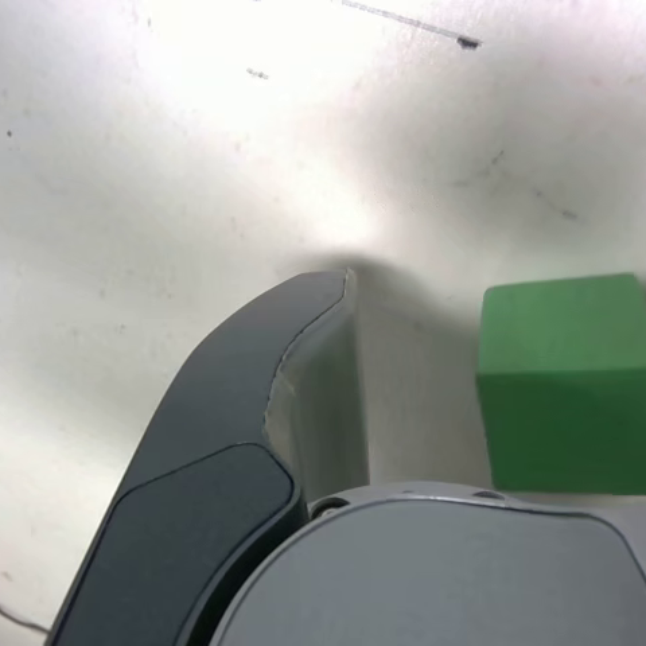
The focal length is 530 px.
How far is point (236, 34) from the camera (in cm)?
12.9
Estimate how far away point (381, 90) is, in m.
0.128
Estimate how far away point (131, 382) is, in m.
0.215
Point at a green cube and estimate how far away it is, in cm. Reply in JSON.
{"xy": [573, 362], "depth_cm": 11.4}
